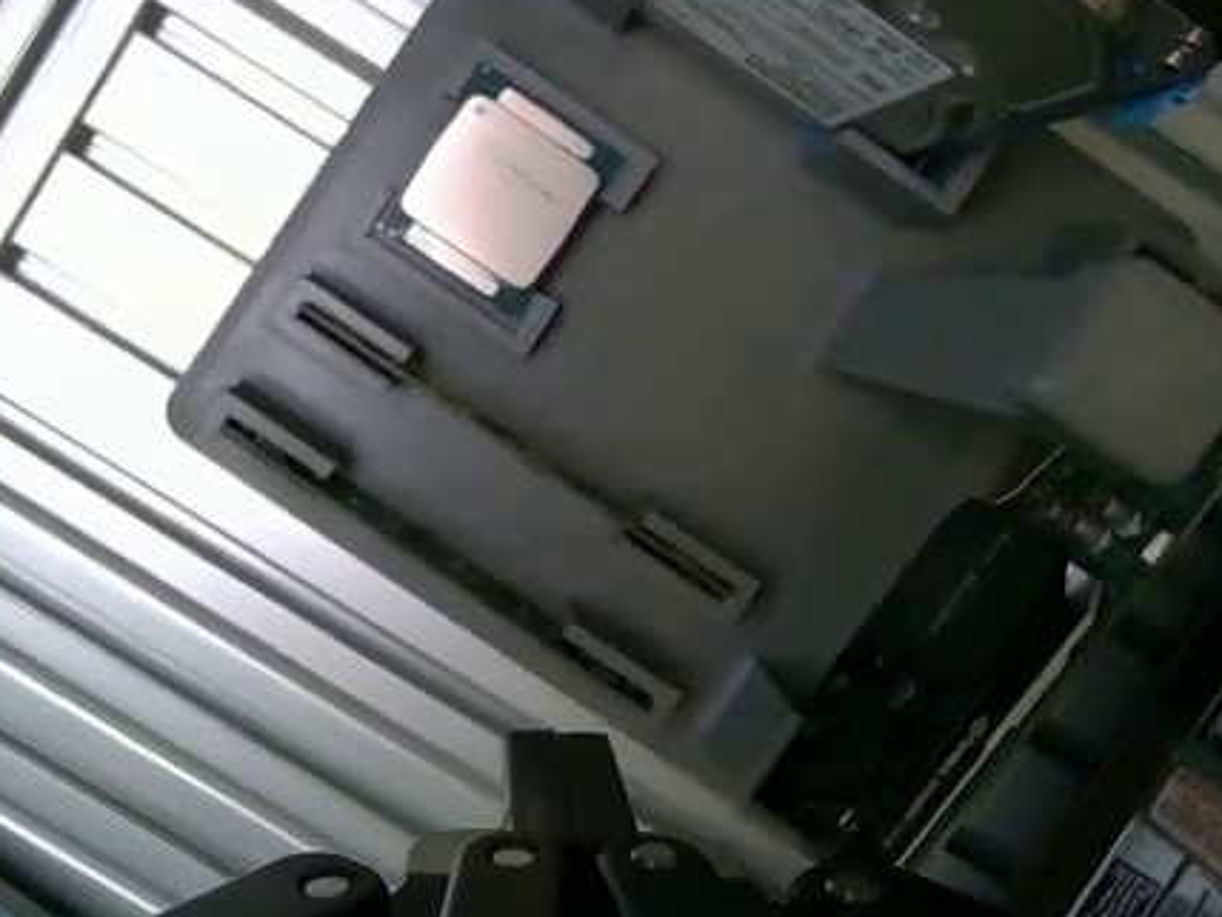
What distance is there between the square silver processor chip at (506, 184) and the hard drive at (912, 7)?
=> 12.0 centimeters
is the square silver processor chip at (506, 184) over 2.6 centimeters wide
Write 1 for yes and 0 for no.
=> 1
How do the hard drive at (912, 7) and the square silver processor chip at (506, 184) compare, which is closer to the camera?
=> the hard drive
